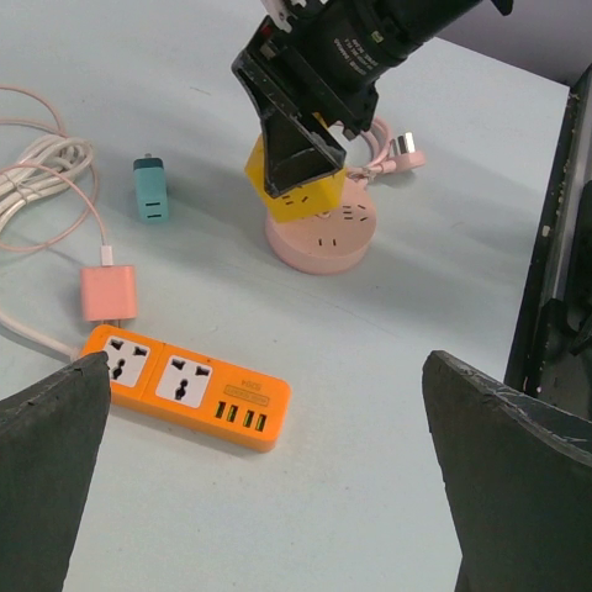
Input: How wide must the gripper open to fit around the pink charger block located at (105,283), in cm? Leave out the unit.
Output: 4.2
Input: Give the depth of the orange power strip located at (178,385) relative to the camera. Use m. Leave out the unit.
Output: 0.393
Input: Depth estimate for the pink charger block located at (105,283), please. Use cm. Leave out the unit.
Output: 41.7
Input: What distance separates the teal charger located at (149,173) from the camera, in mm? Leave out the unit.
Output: 469
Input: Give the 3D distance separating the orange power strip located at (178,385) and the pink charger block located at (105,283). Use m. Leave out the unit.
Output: 0.101
